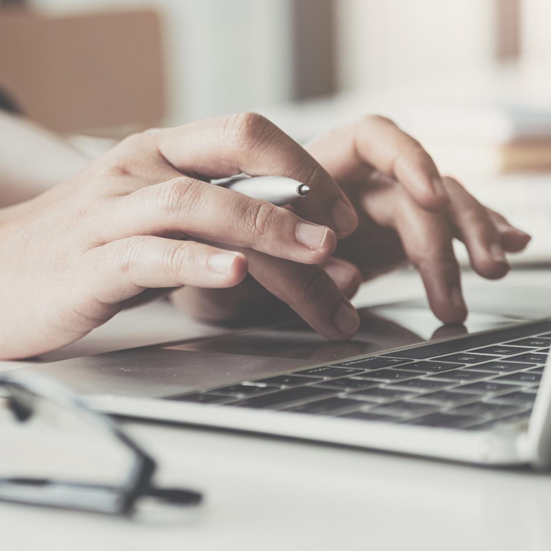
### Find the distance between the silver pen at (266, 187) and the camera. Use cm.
The silver pen at (266, 187) sits about 65.3cm away.

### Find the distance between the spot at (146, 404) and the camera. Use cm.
The spot at (146, 404) sits about 55.7cm away.

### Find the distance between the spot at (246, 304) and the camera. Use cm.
The spot at (246, 304) sits about 73.5cm away.

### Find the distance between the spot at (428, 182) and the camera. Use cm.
The spot at (428, 182) sits about 71.6cm away.

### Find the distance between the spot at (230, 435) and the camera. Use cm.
The spot at (230, 435) sits about 55.0cm away.

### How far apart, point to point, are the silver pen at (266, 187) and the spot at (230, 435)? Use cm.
~13.5cm

